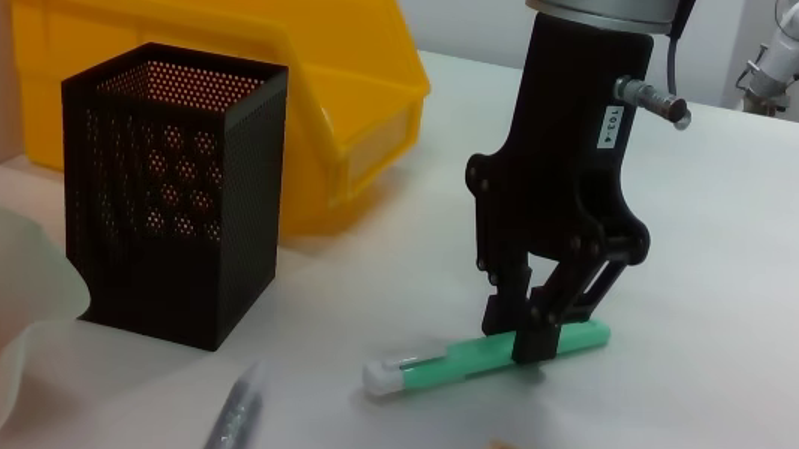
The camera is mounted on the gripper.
Operator: How wide is the pen holder, for grasping purposes?
[1] 3.7 cm
[2] 9.7 cm
[3] 15.7 cm
[4] 6.0 cm
Robot: [2]
Operator: Out of the art knife and the trash can, which one is the farther away?
[1] the trash can
[2] the art knife
Robot: [1]
Operator: How far away from the viewer does the pen holder sit?
[1] 25.0 cm
[2] 36.9 cm
[3] 54.5 cm
Robot: [2]
